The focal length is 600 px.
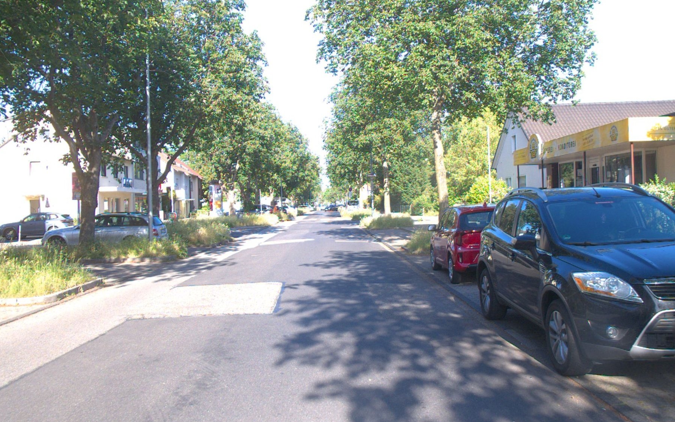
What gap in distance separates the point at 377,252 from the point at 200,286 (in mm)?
8636

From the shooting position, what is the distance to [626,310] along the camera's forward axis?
4875 millimetres

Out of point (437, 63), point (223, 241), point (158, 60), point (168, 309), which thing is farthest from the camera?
point (223, 241)

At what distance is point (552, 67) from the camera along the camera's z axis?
20.4 meters

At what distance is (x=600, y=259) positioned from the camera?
5358 mm

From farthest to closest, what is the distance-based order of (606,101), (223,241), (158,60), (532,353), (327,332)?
(606,101), (223,241), (158,60), (327,332), (532,353)

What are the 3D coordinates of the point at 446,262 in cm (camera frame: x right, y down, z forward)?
(228, 102, 1270)

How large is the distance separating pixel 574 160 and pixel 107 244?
20331mm

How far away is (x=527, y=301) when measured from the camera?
6639 millimetres

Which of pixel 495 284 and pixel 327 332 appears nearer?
pixel 327 332

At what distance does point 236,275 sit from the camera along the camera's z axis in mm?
13513

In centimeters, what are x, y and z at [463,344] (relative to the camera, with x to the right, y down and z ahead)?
(141, 142, 676)

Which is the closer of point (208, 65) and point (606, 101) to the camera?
point (208, 65)

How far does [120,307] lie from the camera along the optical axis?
9.75 metres

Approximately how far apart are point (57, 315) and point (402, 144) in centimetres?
2785

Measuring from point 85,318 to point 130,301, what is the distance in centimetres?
138

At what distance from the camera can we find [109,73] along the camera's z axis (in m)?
18.1

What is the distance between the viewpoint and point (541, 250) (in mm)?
6224

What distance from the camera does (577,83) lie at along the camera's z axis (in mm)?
18981

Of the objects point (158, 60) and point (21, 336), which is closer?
point (21, 336)

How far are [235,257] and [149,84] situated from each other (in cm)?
626

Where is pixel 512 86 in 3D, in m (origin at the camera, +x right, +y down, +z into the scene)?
(5.89, -4.01, 20.29)

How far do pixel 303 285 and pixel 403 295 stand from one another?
2154mm
